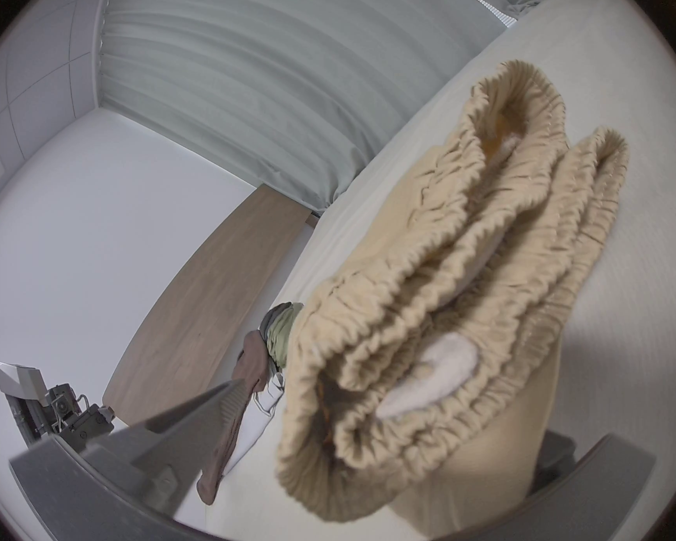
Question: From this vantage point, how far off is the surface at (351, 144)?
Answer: About 93.4 centimeters.

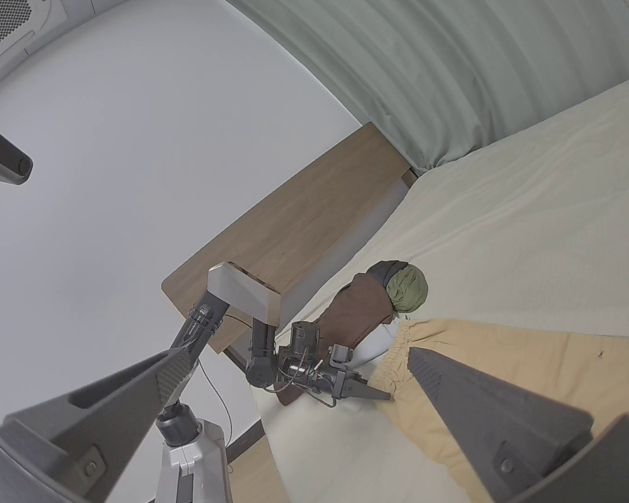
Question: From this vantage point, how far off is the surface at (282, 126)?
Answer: About 122.0 centimeters.

